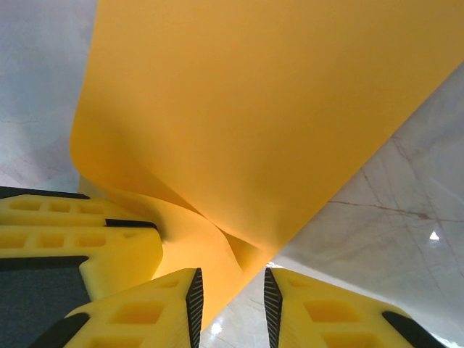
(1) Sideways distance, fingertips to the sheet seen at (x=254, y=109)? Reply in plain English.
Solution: 0.6 cm right.
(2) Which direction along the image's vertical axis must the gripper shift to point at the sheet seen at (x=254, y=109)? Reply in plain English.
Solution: Up, toward the sheet seen at (x=254, y=109).
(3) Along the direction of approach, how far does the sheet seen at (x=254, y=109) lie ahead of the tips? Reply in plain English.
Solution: 1.4 cm forward.
